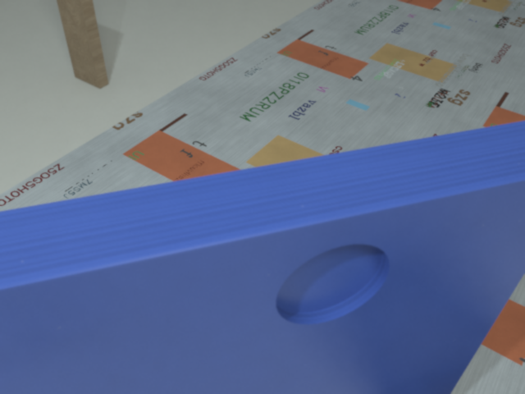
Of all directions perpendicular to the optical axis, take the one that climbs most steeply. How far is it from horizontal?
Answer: 47 deg.
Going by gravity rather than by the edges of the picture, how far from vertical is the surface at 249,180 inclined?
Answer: 90 deg.
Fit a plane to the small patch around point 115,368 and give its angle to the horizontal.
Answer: 90 deg.
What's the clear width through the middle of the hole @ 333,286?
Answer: 4 cm.
